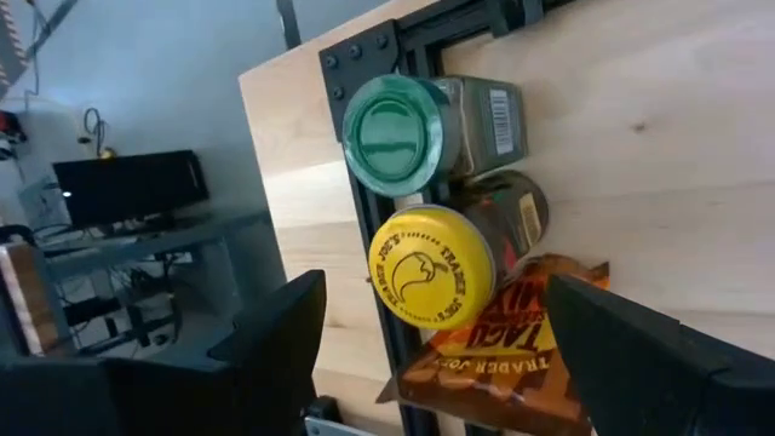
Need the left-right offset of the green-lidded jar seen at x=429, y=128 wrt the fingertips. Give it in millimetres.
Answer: Right 3 mm.
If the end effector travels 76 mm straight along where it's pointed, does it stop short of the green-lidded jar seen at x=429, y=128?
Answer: No.
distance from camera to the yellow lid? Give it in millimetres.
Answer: About 142 mm.
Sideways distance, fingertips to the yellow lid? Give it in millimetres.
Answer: Right 4 mm.
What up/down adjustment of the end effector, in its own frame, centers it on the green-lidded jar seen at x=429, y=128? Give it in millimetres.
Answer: Up 39 mm.
